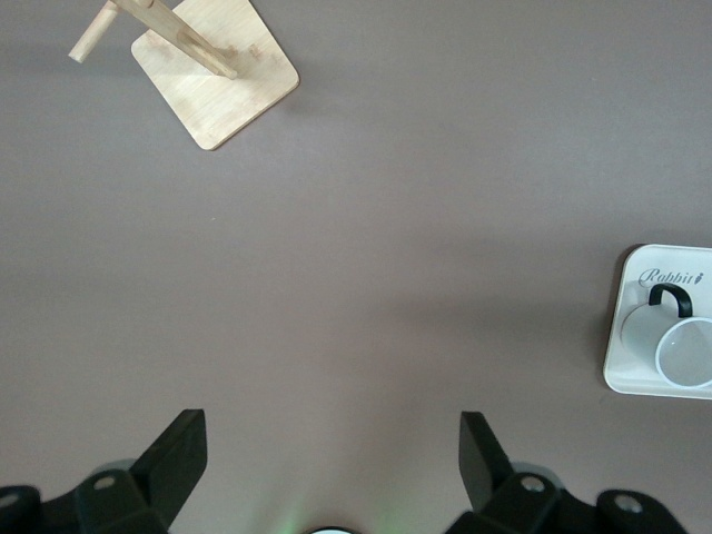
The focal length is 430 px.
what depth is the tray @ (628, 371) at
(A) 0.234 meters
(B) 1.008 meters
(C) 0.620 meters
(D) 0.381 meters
C

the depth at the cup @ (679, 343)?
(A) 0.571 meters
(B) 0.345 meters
A

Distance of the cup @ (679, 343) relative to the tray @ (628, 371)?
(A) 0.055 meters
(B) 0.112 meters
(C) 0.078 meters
C

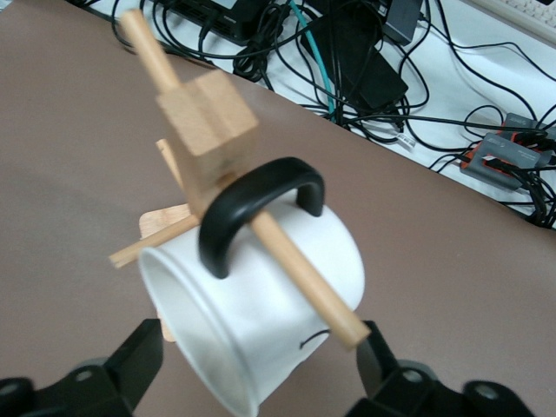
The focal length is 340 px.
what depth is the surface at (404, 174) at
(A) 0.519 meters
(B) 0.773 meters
A

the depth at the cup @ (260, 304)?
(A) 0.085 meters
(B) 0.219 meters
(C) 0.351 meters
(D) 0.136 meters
D

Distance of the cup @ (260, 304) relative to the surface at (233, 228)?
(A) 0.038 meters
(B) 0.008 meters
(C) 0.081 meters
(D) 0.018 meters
A

